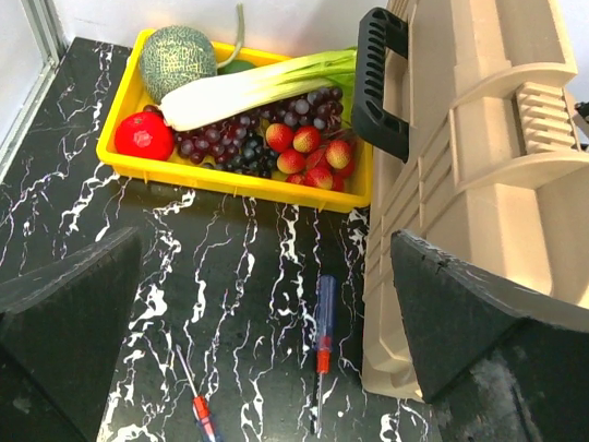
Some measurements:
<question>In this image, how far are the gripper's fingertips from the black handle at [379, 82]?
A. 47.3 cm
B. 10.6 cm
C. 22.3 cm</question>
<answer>C.</answer>
